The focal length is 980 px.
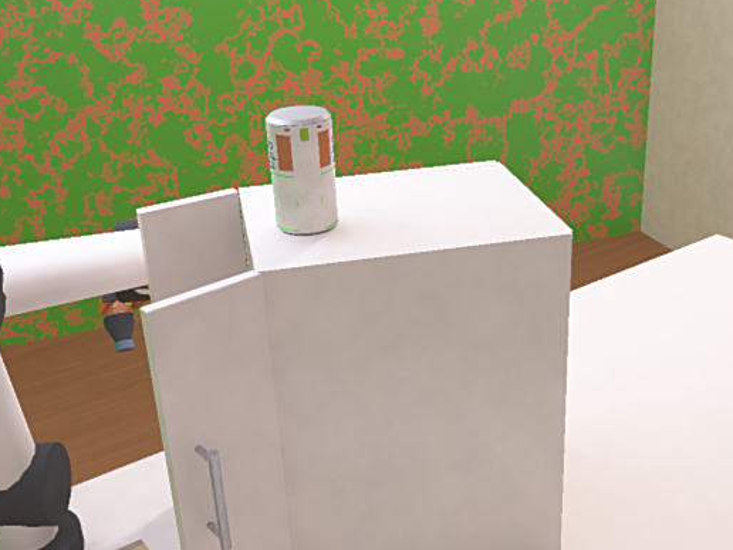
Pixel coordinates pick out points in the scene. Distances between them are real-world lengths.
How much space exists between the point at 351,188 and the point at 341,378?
10.12 inches

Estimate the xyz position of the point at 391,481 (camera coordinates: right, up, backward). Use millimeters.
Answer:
(27, -224, -1054)

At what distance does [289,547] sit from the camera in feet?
3.463

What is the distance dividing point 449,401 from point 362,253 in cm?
19.3

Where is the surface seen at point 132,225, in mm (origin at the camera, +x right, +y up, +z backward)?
(-318, 68, -1333)

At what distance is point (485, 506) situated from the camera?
3.578 feet

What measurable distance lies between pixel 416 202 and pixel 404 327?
0.170 metres

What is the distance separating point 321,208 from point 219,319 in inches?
6.61

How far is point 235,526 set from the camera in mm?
998

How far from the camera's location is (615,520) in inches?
46.78

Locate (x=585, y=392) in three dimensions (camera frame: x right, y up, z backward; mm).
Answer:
(332, -178, -1467)

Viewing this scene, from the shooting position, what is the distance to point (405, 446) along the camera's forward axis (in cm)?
104.0

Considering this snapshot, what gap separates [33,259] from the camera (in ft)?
3.520

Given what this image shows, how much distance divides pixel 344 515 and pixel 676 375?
2.218 ft

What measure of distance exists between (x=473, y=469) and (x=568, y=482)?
0.252m

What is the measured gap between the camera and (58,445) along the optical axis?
1152 mm

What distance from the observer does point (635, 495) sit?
1.232m

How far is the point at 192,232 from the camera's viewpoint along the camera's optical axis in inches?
45.15
